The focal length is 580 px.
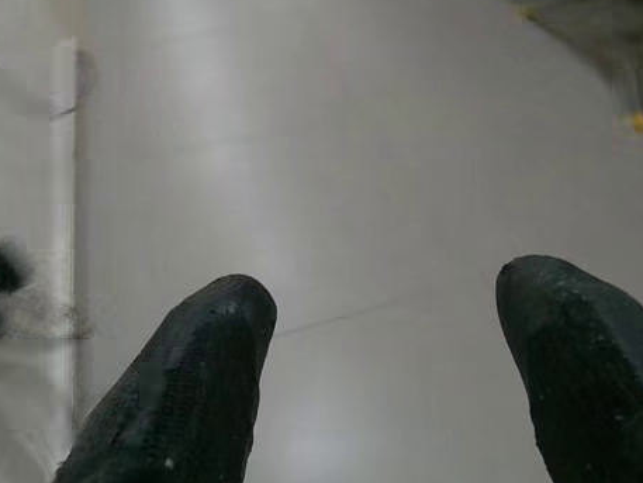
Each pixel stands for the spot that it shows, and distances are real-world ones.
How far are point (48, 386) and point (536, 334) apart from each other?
2.792 feet

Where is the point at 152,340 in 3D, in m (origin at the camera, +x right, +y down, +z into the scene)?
(-0.023, 0.014, 0.081)

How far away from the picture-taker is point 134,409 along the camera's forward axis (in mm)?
66

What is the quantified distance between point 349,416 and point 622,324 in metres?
0.823

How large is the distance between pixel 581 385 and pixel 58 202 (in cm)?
109.2

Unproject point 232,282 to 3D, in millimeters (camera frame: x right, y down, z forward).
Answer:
(-15, 7, 96)

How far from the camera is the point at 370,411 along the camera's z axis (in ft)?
2.812

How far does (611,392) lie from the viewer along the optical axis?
0.063 meters

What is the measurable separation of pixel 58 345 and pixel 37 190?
26.1 centimetres

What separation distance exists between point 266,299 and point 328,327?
2.783 feet

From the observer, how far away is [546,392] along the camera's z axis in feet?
0.252

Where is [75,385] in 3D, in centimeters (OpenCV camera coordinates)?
(-37.0, 21.7, 88.4)

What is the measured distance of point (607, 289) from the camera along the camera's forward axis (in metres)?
0.081

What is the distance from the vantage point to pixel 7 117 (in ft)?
2.937

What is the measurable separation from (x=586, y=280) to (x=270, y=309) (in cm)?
5.2

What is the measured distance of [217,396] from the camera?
0.236 ft

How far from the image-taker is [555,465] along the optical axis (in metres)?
0.077

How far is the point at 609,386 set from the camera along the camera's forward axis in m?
0.064
